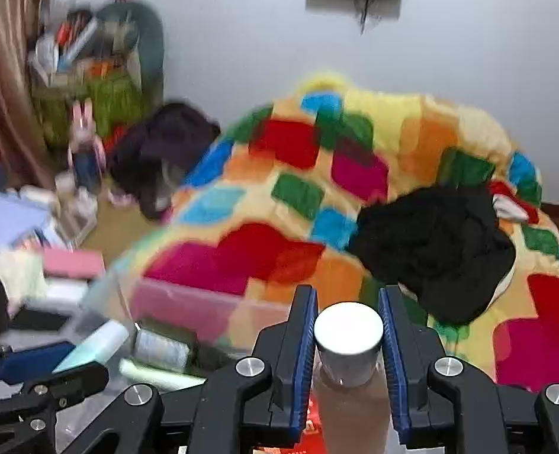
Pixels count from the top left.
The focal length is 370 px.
### How far is the spot at pixel (209, 202) from me, looking through this camera in cm?
70.4

### How far away from the viewer does the spot at pixel (308, 232) sit in cm?
68.0

### the spot at pixel (365, 346) or the spot at pixel (134, 243) nearer to camera
spot at pixel (365, 346)

### I want to know how far the spot at pixel (180, 13) is from the camera. (in cm)
155.2

### Guess how far the spot at pixel (67, 305) is from the lens. (in cm)
36.9

### What depth does the camera see the spot at pixel (96, 239) at in cm?
88.1

